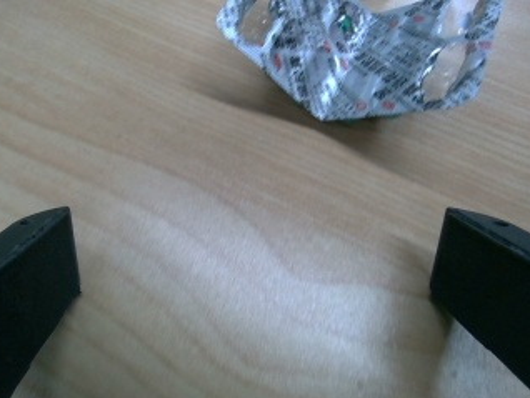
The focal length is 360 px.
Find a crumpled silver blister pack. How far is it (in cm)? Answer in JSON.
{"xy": [370, 57], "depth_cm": 12.0}
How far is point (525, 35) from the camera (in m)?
0.131
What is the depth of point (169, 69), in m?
0.126
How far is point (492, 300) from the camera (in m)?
0.069
